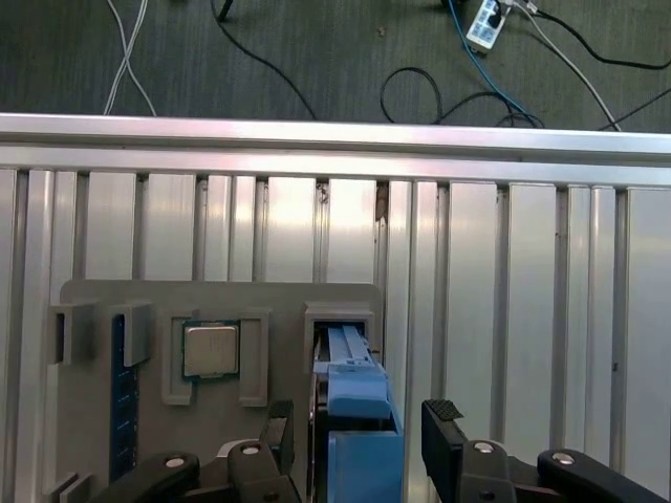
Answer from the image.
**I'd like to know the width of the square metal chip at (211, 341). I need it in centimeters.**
3.3

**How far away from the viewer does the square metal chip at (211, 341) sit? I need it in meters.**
0.255

